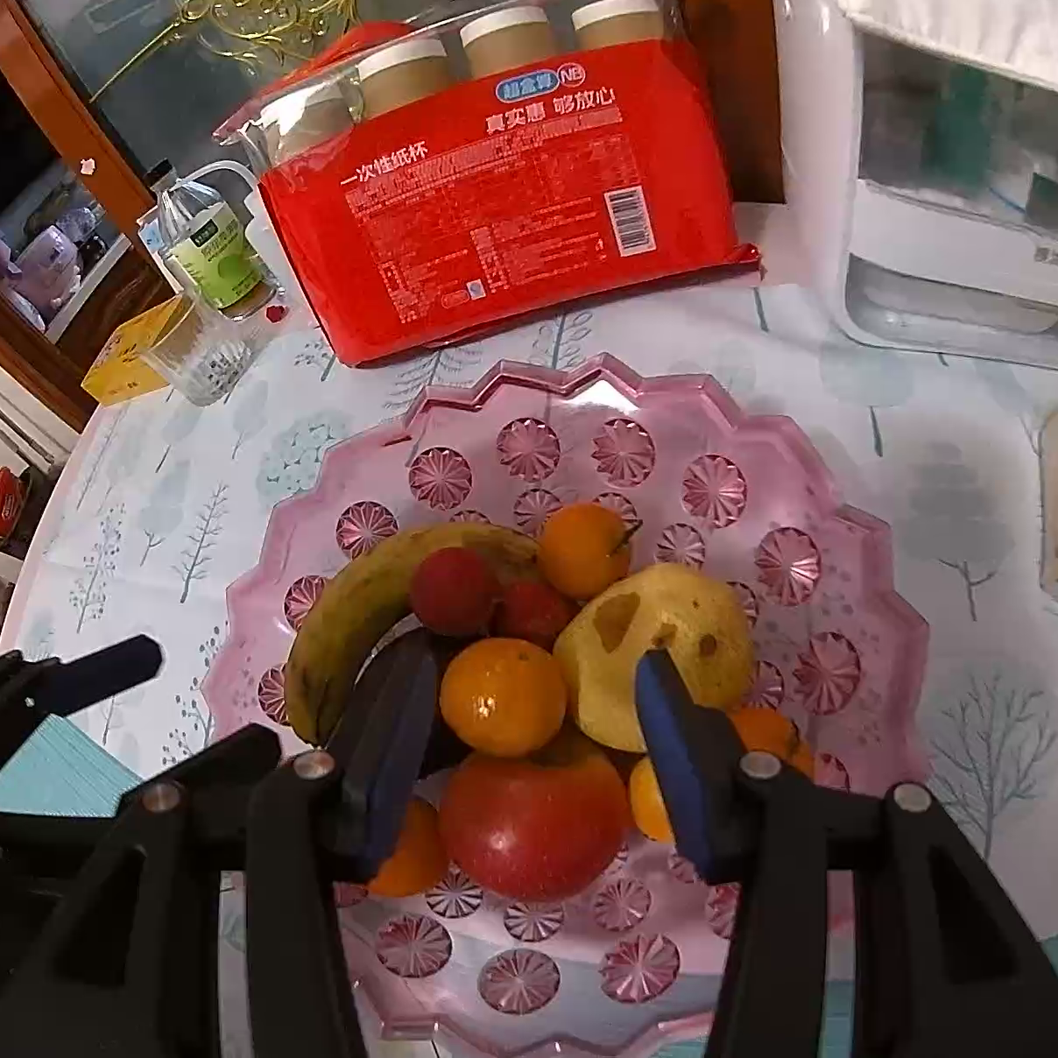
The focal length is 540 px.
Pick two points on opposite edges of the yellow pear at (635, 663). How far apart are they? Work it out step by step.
Physical size ≈ 6.5 cm
Edge pixels: (570, 695), (745, 610)
Size in pixels = √((745 - 570)² + (695 - 610)²) = 195 px
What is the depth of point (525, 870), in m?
0.144
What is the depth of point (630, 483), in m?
0.229
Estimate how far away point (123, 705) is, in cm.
29.3
